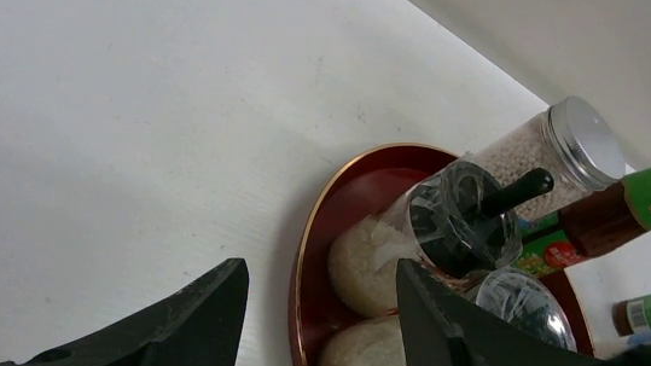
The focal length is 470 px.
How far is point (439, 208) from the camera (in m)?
0.237
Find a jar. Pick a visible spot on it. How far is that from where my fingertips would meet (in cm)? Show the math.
Where the fingertips would meet: at (320, 269), depth ≈ 14.9 cm
Jar: at (568, 140), depth ≈ 26.0 cm
Ahead = object depth - fingertip depth = 26.0 - 14.9 = 11.1 cm
Right of the fingertips ≈ 13.4 cm
Down from the fingertips ≈ -5.9 cm
Total distance = sqrt(ahead^2 + right^2 + down^2) = sqrt(11.1^2 + 13.4^2 + (-5.9)^2) = 18.4 cm
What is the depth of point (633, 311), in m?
0.495
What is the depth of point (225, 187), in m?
0.300
